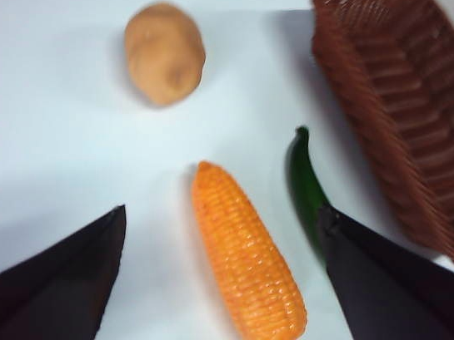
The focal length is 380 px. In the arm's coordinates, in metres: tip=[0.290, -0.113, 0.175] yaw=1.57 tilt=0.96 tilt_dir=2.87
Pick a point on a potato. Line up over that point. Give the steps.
Potato: at (165, 51)
Going straight down, the gripper lands at: (140, 295)
Offset right in the picture ≈ -0.011 m, ignoring height (the point only appears right of the landing spot because of the viewpoint)
Offset up in the picture ≈ 0.159 m
Picture right, in the arm's axes = (cos(yaw), sin(yaw)) = (cos(1.57), sin(1.57)) = (0.001, 1.000)
Picture up, in the arm's axes = (-sin(yaw), cos(yaw)) = (-1.000, 0.001)
Move = offset right * picture right + offset up * picture up = -0.011 * (0.001, 1.000) + 0.159 * (-1.000, 0.001) = (-0.159, -0.011) m
Goal = tip + move = (0.290, -0.113) + (-0.159, -0.011) = (0.131, -0.124) m
Distance to move = sqrt((-0.159)^2 + (-0.011)^2) = 0.159 m
Lined up already (within 0.02 m)? 0.159 >= 0.02, so no
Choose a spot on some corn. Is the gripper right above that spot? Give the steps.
Corn: at (246, 256)
Going straight down, the gripper lands at: (140, 295)
Offset right in the picture ≈ 0.053 m
Offset up in the picture ≈ 0.016 m
Picture right, in the arm's axes = (cos(yaw), sin(yaw)) = (cos(1.57), sin(1.57)) = (0.001, 1.000)
Picture up, in the arm's axes = (-sin(yaw), cos(yaw)) = (-1.000, 0.001)
Move = offset right * picture right + offset up * picture up = 0.053 * (0.001, 1.000) + 0.016 * (-1.000, 0.001) = (-0.016, 0.053) m
Goal = tip + move = (0.290, -0.113) + (-0.016, 0.053) = (0.274, -0.060) m
Distance to move = sqrt((-0.016)^2 + 0.053^2) = 0.055 m
Lined up (within 0.02 m)? 0.055 >= 0.02, so no
